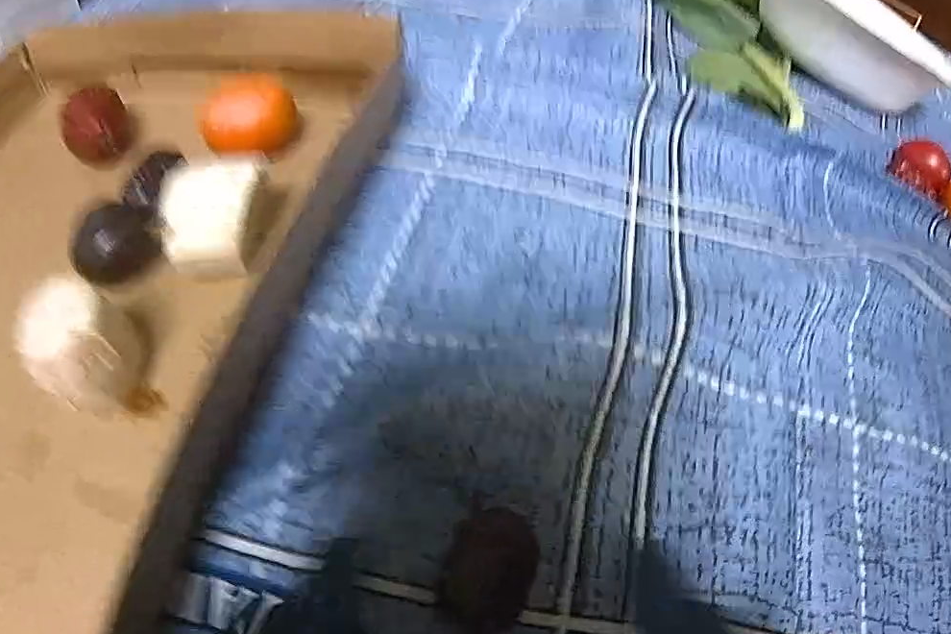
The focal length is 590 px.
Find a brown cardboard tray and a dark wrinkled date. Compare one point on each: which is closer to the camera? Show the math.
Brown cardboard tray: pixel (316, 203), depth ~ 14.0 cm
Dark wrinkled date: pixel (489, 582), depth ~ 11.4 cm
Depths: 11.4 < 14.0
Closer to the camera: dark wrinkled date
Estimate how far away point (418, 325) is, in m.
0.16
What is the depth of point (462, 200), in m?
0.18
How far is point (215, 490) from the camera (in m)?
0.13
